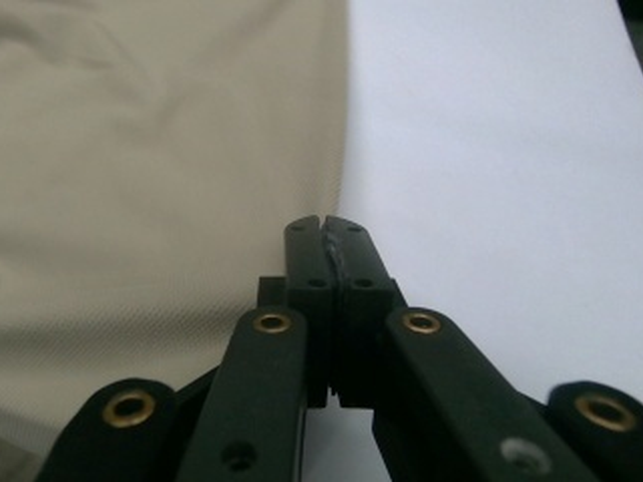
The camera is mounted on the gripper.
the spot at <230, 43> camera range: 21 cm.
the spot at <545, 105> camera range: 21 cm.
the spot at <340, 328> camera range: 8 cm.
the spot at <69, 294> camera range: 12 cm.
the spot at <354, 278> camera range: 8 cm.
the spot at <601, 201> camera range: 18 cm.
